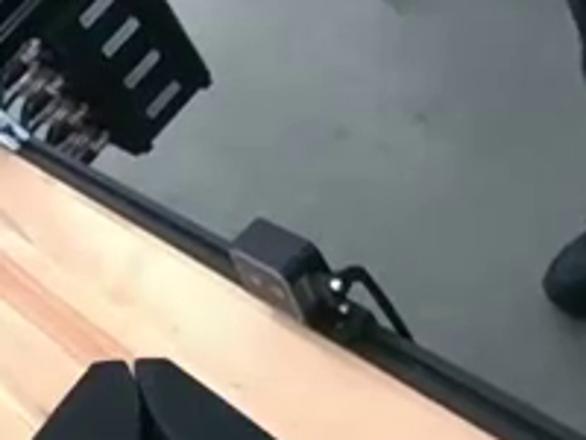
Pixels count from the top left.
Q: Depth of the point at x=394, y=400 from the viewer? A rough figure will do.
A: About 50 cm.
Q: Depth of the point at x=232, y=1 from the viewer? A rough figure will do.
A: About 224 cm.
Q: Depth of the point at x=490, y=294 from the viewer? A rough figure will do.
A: About 153 cm.
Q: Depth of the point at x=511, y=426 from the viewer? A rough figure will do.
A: About 47 cm.
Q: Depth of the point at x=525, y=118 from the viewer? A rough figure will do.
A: About 172 cm.
